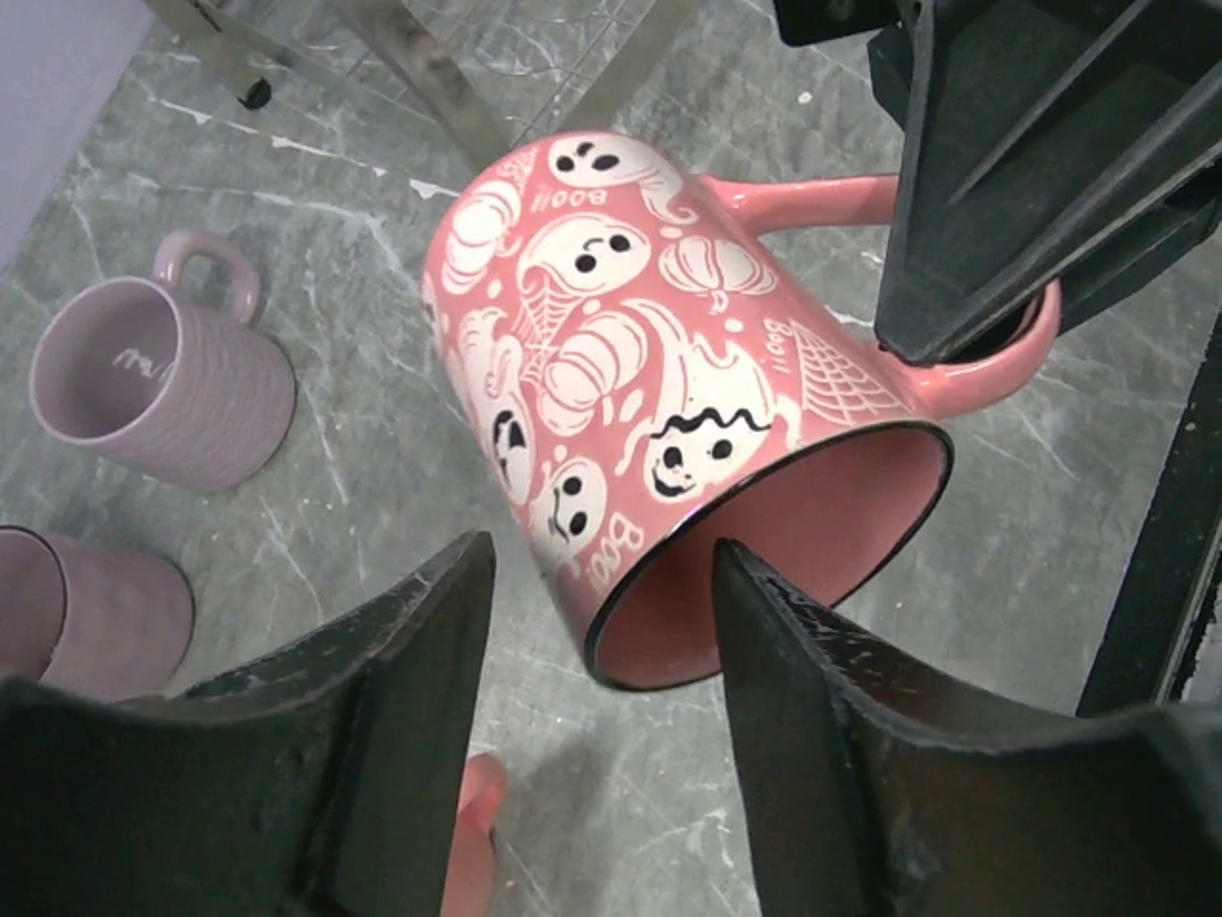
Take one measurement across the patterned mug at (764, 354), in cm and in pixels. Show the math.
True span ≈ 11.0 cm
Endpoints: (673, 164), (871, 577)
Span in the image = √((871 - 673)² + (577 - 164)²) = 458 px
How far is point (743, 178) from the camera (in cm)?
40.9
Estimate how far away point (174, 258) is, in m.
0.387
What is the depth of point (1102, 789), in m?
0.039
